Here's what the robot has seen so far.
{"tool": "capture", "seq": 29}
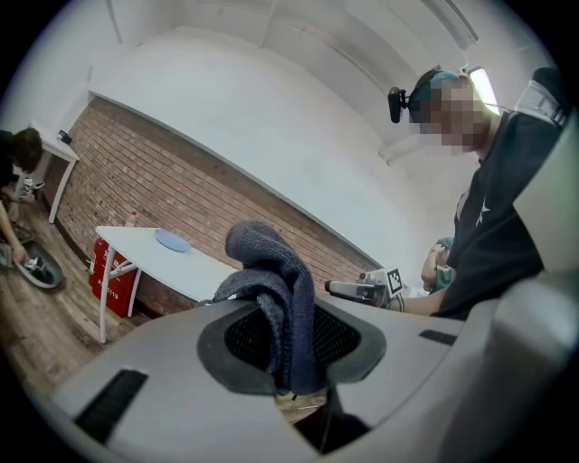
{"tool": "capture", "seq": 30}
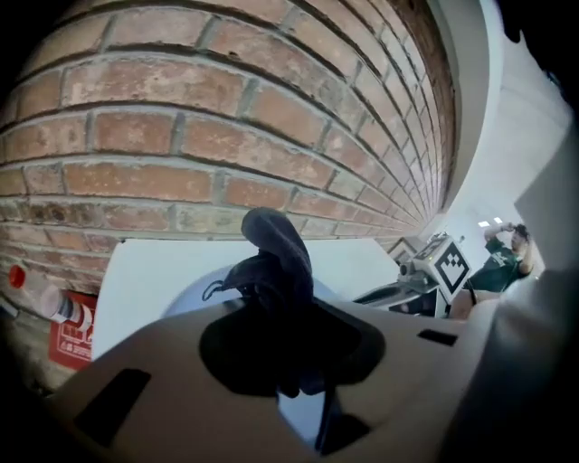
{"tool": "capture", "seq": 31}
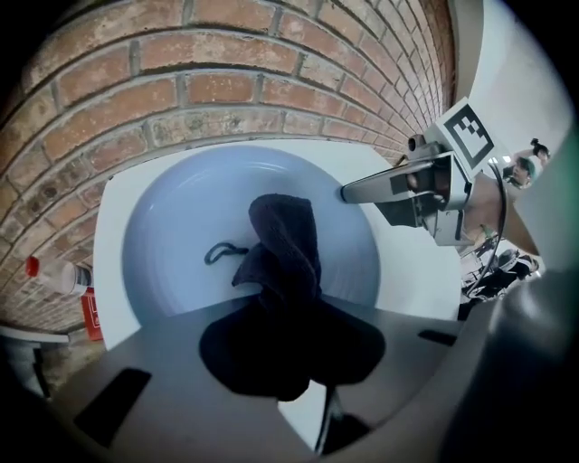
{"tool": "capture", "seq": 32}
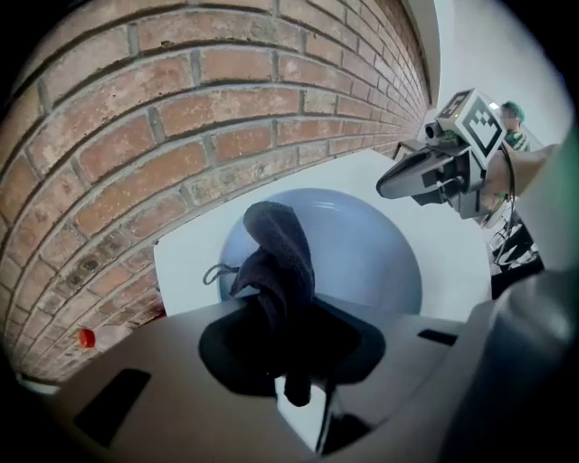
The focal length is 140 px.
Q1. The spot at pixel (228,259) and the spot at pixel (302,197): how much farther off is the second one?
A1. Around 7 centimetres deeper.

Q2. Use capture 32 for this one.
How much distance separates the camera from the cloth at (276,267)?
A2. Depth: 9 centimetres.

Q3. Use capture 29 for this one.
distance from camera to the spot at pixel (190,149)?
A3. Looks like 88 centimetres.

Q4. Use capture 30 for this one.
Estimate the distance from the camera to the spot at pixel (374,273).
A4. Close to 38 centimetres.

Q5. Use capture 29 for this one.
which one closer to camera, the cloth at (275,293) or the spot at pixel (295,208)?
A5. the cloth at (275,293)

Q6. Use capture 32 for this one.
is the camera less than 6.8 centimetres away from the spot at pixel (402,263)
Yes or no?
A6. No.

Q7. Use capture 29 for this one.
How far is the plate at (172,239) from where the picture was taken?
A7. Close to 74 centimetres.

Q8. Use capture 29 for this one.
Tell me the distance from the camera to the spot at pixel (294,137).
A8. About 109 centimetres.

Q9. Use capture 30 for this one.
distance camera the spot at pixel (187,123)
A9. It's 10 centimetres away.

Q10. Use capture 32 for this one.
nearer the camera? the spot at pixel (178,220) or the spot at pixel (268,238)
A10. That would be the spot at pixel (268,238).

